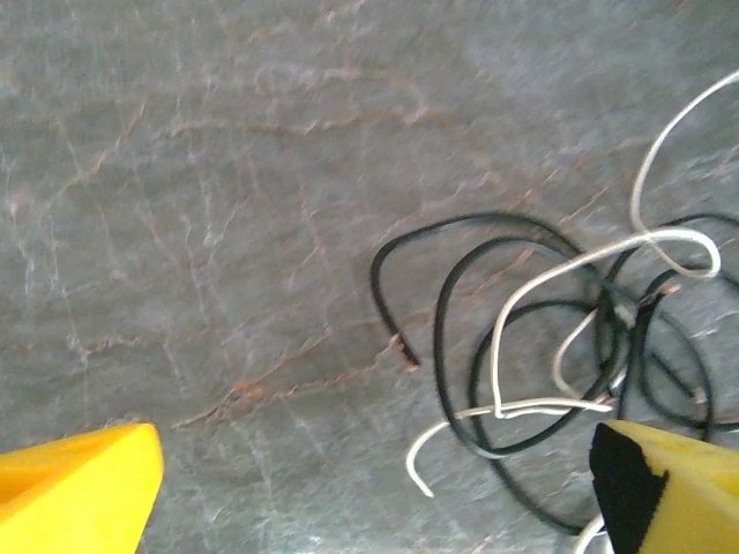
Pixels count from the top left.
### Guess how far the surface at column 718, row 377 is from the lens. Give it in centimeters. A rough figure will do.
18cm

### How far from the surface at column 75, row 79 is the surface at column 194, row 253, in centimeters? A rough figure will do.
8cm

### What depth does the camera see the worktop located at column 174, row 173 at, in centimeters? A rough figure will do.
17cm

